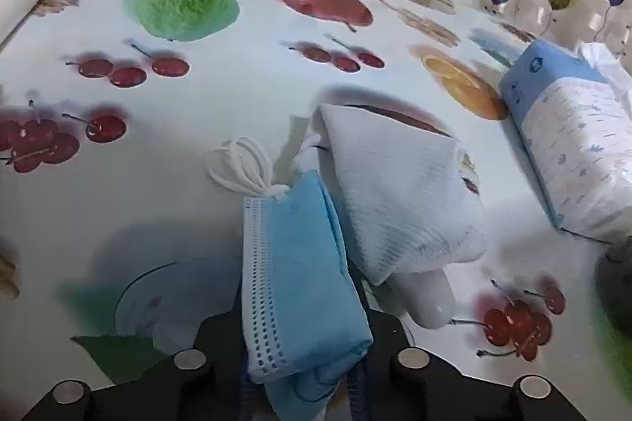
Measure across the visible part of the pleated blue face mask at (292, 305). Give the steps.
Real size ≈ 2.7 cm
Edge pixels: (242, 320), (355, 288)
Size in pixels = √((355 − 242)² + (320 − 288)²) = 117 px
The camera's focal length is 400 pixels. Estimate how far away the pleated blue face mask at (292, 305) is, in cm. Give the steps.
Depth = focal length × real size ÷ size in pixels = 400 × 2.7 ÷ 117 = 9.2 cm
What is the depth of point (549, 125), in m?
0.228
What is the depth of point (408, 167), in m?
0.134
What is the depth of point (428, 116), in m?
0.248
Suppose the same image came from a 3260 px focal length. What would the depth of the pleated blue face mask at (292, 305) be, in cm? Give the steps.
Depth = focal length × real size ÷ size in pixels = 3260 × 2.7 ÷ 117 = 75.2 cm
